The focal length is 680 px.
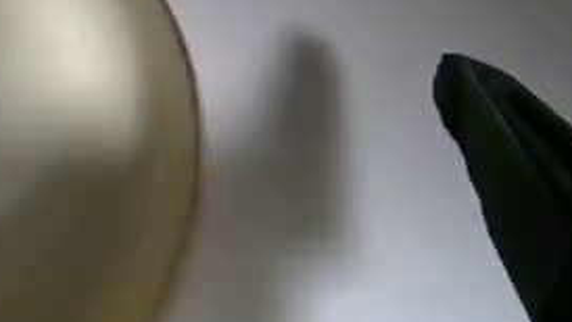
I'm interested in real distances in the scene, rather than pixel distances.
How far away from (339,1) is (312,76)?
2.4 cm

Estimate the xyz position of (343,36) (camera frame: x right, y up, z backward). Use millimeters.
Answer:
(16, 35, -199)

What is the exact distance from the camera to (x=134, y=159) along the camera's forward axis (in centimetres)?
19.8

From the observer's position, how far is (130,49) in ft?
0.66

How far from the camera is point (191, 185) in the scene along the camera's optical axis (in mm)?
195

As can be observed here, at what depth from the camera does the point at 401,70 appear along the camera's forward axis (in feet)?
0.65

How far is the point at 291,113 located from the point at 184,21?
0.138ft

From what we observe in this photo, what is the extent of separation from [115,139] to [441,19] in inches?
3.85

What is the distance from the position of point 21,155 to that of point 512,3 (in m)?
0.15

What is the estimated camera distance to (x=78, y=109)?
19.8cm

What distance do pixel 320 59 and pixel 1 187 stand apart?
100mm

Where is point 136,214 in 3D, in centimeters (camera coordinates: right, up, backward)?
(-4.3, -1.5, -19.6)

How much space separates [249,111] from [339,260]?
0.153 feet

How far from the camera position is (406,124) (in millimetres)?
193

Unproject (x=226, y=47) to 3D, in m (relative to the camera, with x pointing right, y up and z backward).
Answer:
(-0.017, 0.033, -0.199)

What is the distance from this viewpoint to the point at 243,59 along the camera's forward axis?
7.81 inches

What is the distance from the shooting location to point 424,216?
185 millimetres

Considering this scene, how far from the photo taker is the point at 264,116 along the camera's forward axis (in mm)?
194
